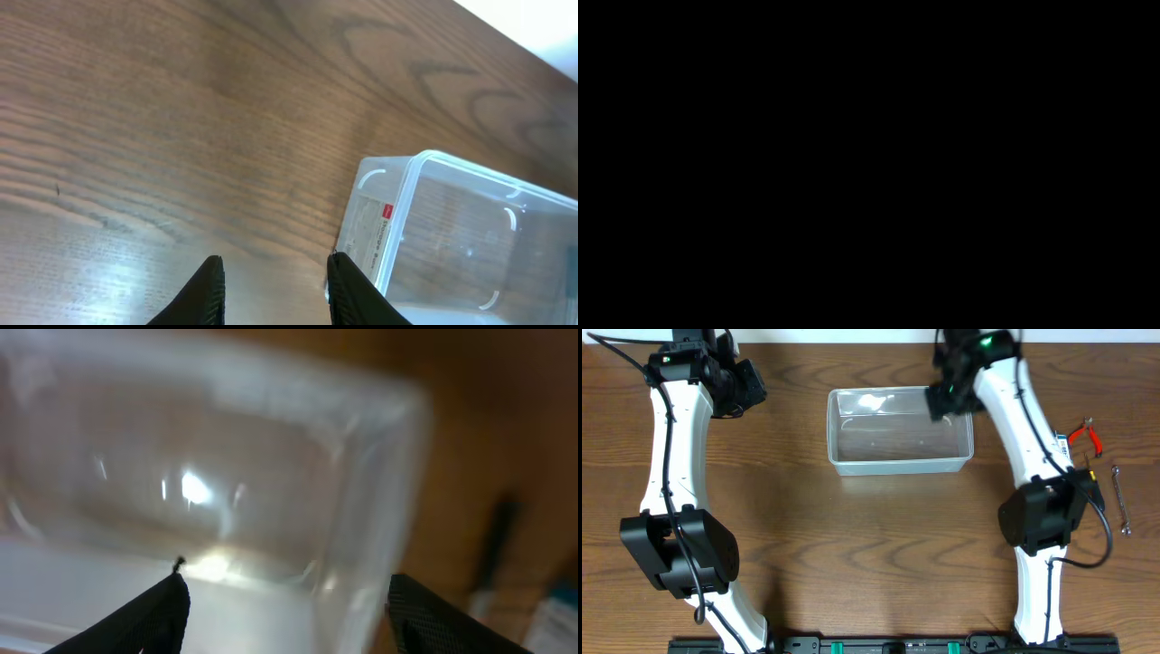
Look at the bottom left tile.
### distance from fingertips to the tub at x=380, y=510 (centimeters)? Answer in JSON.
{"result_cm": 17.9}

